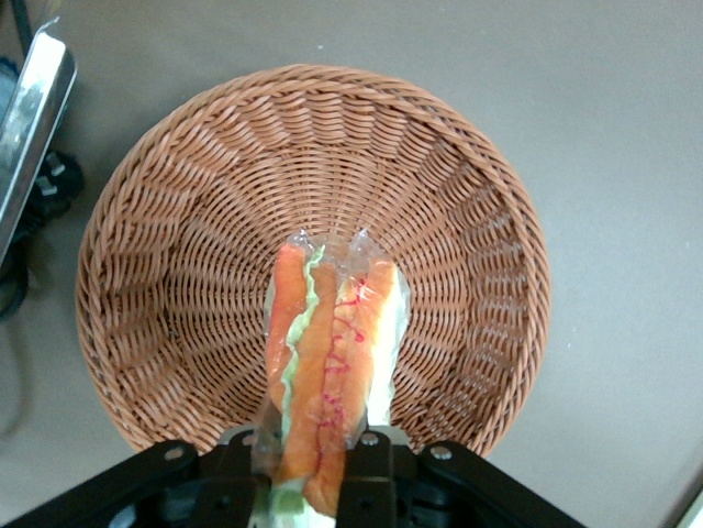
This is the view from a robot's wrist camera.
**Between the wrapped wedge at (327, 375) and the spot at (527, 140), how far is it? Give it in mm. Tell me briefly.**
Roughly 264 millimetres in a straight line.

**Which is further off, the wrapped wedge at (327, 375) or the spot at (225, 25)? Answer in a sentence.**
The spot at (225, 25) is more distant.

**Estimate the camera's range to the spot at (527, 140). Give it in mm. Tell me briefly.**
About 311 millimetres.

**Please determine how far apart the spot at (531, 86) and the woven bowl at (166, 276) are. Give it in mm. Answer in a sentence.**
The distance is about 292 millimetres.

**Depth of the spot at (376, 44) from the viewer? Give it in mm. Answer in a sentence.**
The depth is 293 millimetres.

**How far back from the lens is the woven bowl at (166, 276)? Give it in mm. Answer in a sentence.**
It's roughly 295 millimetres from the lens.

